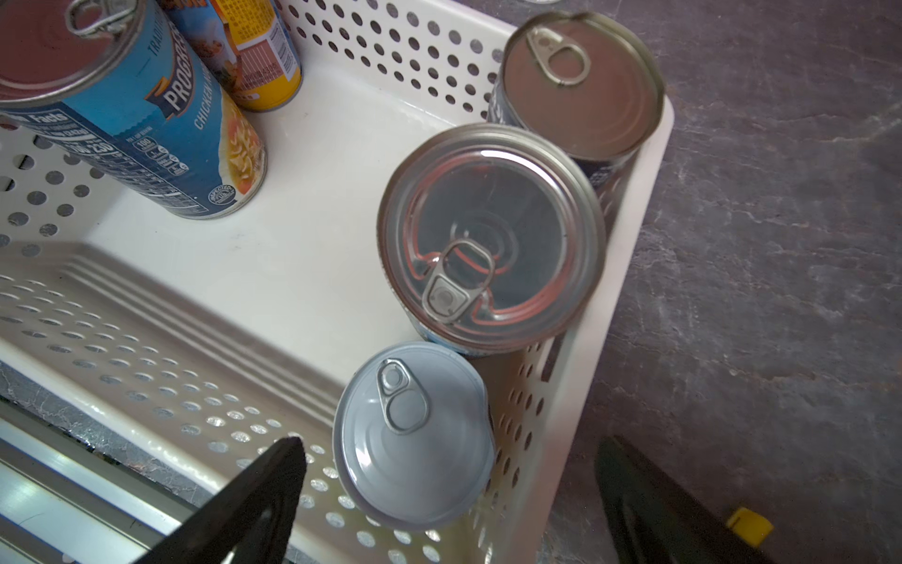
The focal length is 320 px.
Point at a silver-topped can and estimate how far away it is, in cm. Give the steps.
Pixel: (490, 224)
Opposite edges: (446, 131), (536, 341)
Span in the image = √((536 - 446)² + (341 - 131)²) = 228 px
Real span ≈ 8.4 cm
Distance from the camera = focal length × real span / span in the image = 320 × 8.4 / 228 = 11.8 cm
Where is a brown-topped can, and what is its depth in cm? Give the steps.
Pixel: (580, 83)
Opposite edges: (511, 36), (642, 143)
Span in the image = √((642 - 511)² + (143 - 36)²) = 169 px
Real span ≈ 7.5 cm
Distance from the camera = focal length × real span / span in the image = 320 × 7.5 / 169 = 14.2 cm
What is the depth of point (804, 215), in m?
0.249
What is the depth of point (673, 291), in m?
0.232
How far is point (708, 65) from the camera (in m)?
0.284
